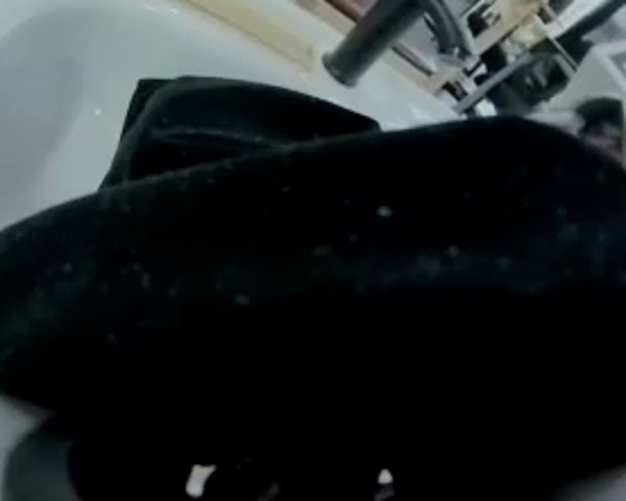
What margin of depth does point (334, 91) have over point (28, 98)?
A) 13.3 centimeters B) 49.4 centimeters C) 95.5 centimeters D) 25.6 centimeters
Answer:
A
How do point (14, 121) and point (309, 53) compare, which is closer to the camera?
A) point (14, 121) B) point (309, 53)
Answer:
A
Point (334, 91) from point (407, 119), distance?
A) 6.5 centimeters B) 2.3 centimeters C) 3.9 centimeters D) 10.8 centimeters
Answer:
D
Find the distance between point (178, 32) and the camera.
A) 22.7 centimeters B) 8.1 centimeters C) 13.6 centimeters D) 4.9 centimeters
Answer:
A
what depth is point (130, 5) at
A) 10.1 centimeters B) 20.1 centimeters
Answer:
B
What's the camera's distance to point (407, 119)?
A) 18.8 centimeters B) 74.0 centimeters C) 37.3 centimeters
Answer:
C
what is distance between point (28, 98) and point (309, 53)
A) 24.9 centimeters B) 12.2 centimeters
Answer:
A
